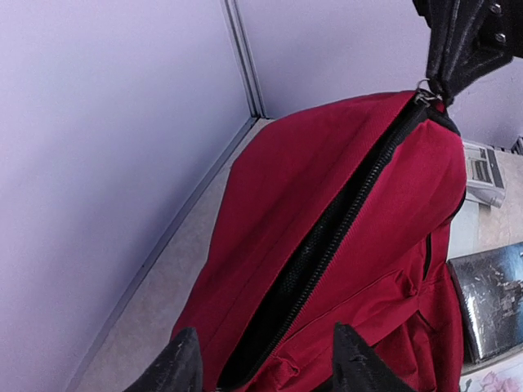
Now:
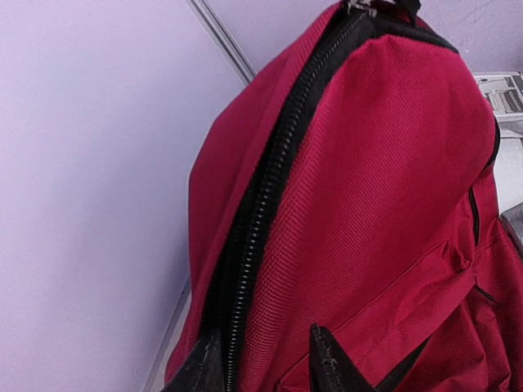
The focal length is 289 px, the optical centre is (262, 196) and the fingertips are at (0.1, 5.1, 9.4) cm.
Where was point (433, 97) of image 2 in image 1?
[438, 164]
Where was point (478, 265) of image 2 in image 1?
[422, 295]
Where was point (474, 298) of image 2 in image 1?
[414, 321]
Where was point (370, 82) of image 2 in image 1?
[410, 148]
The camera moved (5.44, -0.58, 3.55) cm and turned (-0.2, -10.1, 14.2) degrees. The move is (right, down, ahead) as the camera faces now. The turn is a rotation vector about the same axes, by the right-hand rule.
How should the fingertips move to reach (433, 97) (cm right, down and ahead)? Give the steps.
In image 1: (438, 164)
Lens distortion: large, but it has little effect on this depth
Corrected for the turn = (438, 164) rotated by (0.2, 10.1, -14.2) degrees = (501, 104)
Shift in x = 501 - 433 = 68 px
Pixels from centre = 501 - 262 = 239 px
Depth = (focal length * move right - pixels from centre * move ahead) / shift = (289 * 5.44 - 239 * 3.55) / 68 = (1572.16 - 848.45) / 68 = 723.71 / 68 = 10.6 cm
Right of the camera ~ 7.5 cm
Down from the camera ~ -4.3 cm
From the fingertips = (right, down, depth) - fingertips = (7.5, -4.3, 10.6) - (0.1, 5.1, 9.4) = (7.4, -9.4, 1.2) cm
If I closed now, would that point be between the fingertips? no
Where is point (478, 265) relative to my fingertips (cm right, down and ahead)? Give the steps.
In image 1: (422, 295)
Lens distortion: too large to triangulate
Depth ~ 23.7 cm
Right of the camera ~ 22.6 cm
Down from the camera ~ 7.2 cm
From the fingertips = (right, down, depth) - fingertips = (22.6, 7.2, 23.7) - (0.1, 5.1, 9.4) = (22.5, 2.1, 14.3) cm
If I closed now, would that point be between the fingertips? no
